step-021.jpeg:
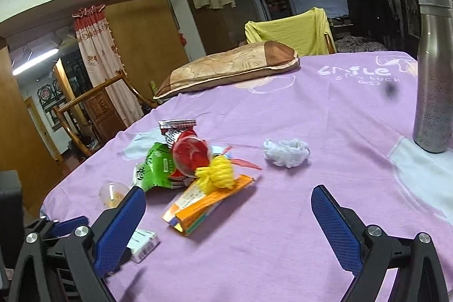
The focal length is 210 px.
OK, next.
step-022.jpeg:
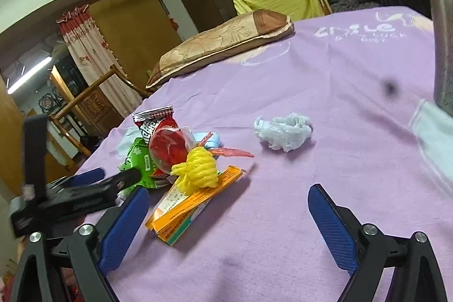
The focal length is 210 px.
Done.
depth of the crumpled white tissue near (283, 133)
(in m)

0.21 metres

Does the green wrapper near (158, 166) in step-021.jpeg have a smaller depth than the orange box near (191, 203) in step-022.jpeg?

no

